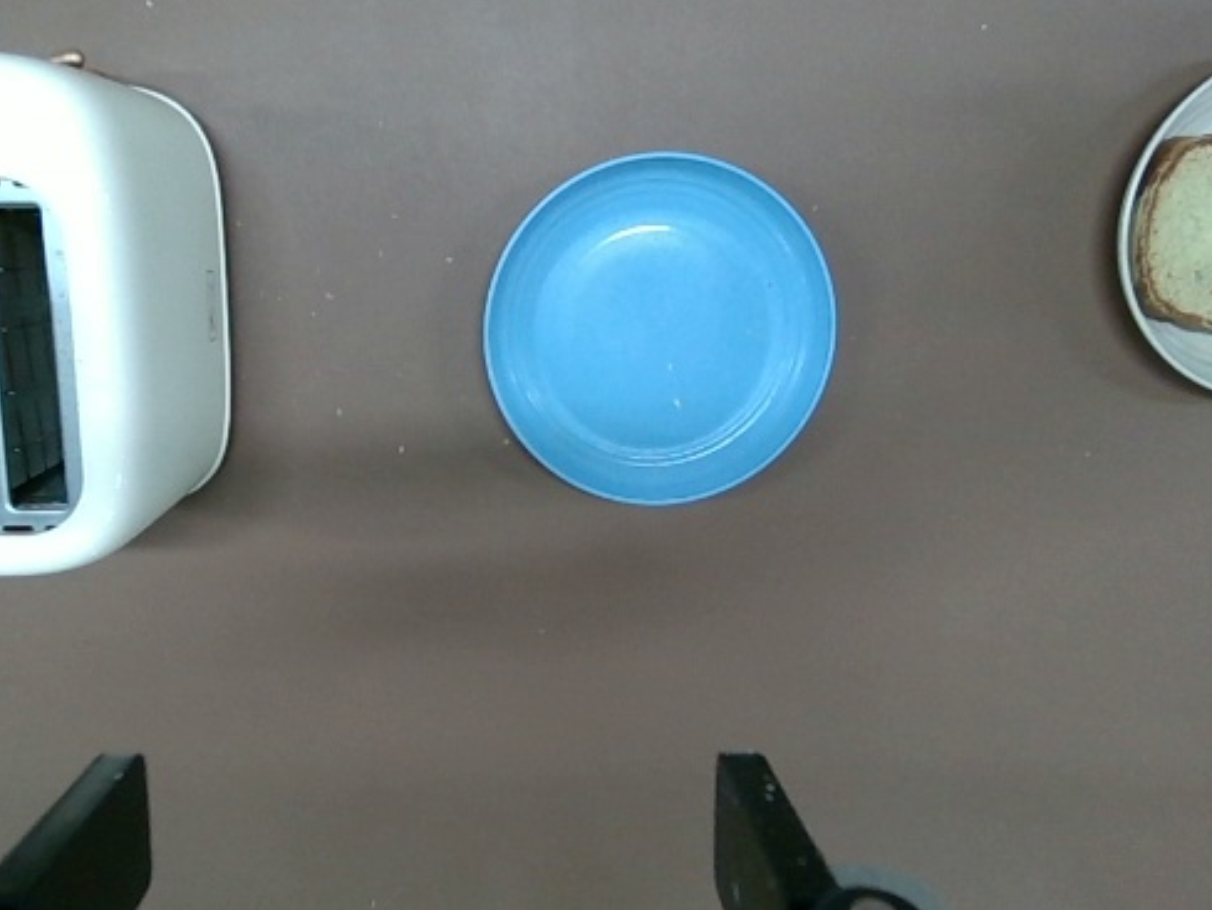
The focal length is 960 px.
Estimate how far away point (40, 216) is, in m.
0.391
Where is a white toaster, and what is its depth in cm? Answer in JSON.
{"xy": [60, 182], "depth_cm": 38.5}
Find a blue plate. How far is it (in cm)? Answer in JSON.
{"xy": [663, 298], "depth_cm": 55.0}
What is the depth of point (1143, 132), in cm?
54.3
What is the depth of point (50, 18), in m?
0.523
